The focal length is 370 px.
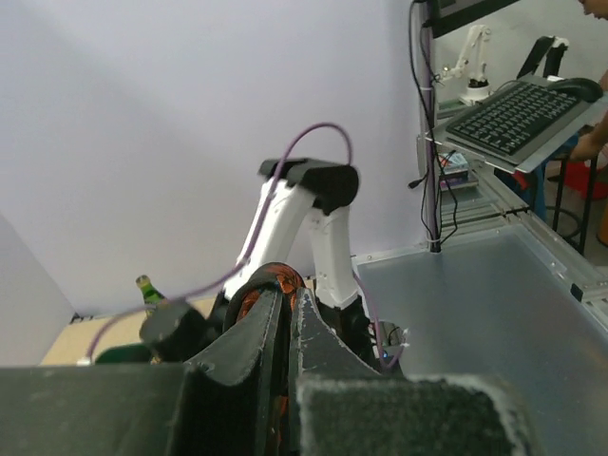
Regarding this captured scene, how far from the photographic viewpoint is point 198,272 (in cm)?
101.7

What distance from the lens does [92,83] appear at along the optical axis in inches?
29.16

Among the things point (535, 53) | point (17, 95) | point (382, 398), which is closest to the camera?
point (382, 398)

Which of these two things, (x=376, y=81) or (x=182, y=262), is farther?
(x=182, y=262)

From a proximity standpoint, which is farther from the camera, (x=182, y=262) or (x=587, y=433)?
(x=182, y=262)

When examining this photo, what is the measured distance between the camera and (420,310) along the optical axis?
2.669 feet

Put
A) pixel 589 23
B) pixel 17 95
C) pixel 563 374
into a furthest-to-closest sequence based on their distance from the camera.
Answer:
pixel 589 23 > pixel 17 95 > pixel 563 374

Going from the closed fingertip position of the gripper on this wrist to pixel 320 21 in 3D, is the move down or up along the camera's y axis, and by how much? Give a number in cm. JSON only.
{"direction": "up", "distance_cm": 41.9}

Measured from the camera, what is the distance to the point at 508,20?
1.895 metres

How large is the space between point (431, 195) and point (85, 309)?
3.335ft

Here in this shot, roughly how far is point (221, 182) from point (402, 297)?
50.0cm

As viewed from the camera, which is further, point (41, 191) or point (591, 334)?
point (41, 191)

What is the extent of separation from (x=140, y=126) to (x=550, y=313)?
0.937 metres

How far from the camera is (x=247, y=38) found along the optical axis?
2.309 ft

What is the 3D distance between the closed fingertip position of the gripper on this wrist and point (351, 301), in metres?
0.534

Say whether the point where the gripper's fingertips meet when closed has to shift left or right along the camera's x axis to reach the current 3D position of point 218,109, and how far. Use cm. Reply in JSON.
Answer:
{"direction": "left", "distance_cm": 18.6}

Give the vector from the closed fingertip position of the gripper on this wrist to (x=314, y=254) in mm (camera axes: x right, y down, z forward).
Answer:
(16, 15, 481)

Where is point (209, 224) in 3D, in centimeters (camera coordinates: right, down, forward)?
(-25.5, -1.6, 94.0)

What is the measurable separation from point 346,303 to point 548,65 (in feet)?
3.609

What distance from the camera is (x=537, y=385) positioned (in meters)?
0.621

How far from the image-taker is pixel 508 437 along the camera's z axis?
29 mm

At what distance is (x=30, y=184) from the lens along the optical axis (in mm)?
864

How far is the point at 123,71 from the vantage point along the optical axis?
731mm

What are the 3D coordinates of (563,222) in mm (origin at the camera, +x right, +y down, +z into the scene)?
(1519, -50, 2194)

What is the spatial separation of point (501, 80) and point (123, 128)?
2021 millimetres

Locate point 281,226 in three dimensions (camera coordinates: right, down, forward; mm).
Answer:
(-39, -6, 509)

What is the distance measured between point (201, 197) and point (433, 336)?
0.610 metres
